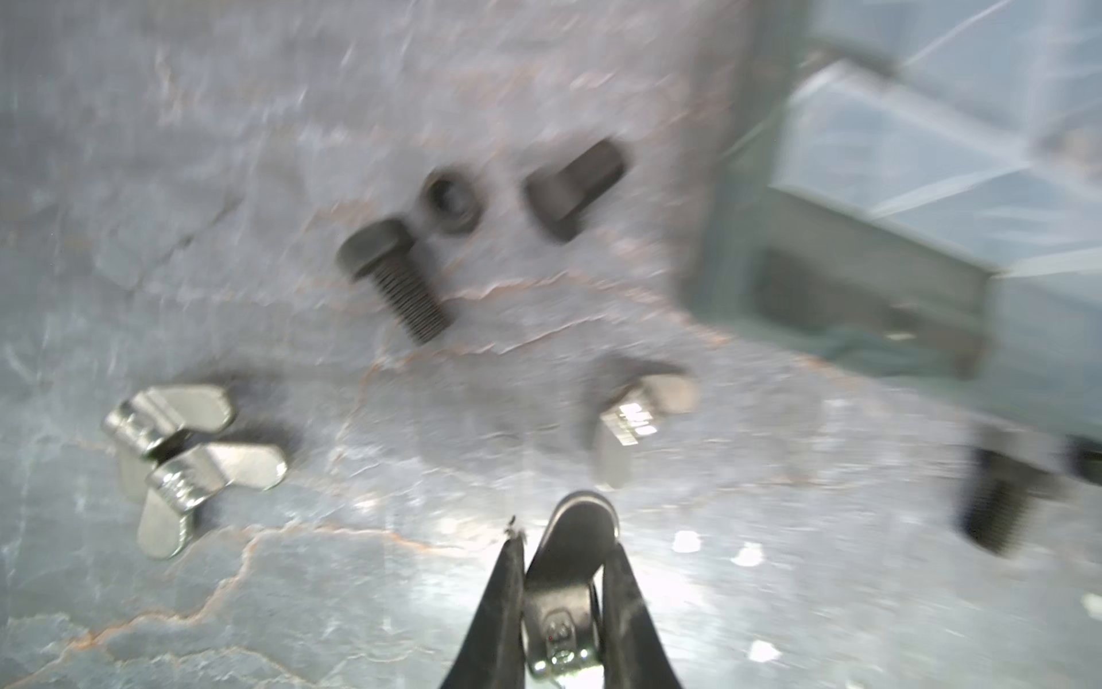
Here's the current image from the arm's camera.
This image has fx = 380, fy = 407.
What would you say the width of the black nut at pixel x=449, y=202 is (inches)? 0.8 inches.
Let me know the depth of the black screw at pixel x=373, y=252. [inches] 4.9 inches.
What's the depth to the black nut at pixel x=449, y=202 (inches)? 5.7 inches.
